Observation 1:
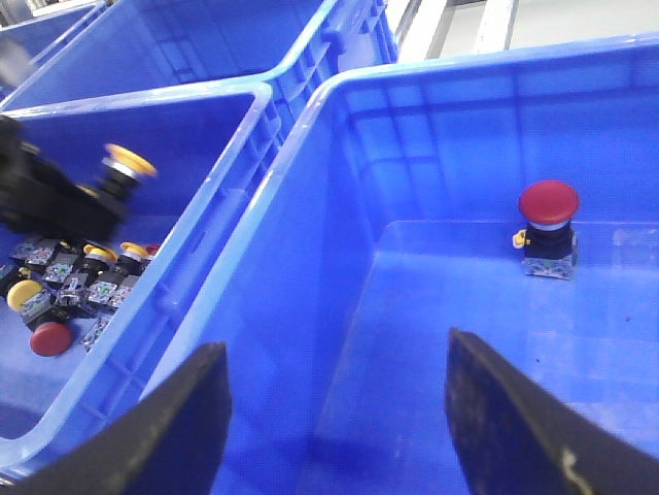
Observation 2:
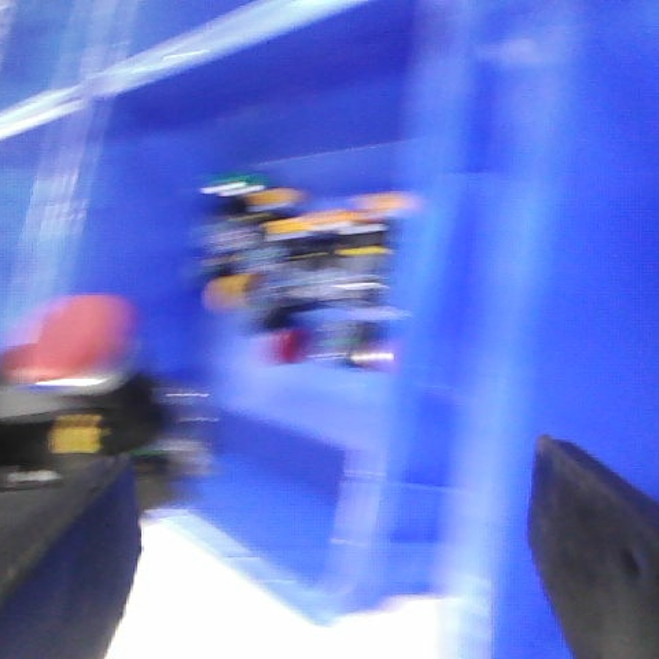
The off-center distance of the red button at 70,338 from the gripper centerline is 85 mm left.
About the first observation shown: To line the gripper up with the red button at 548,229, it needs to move 146 mm right.
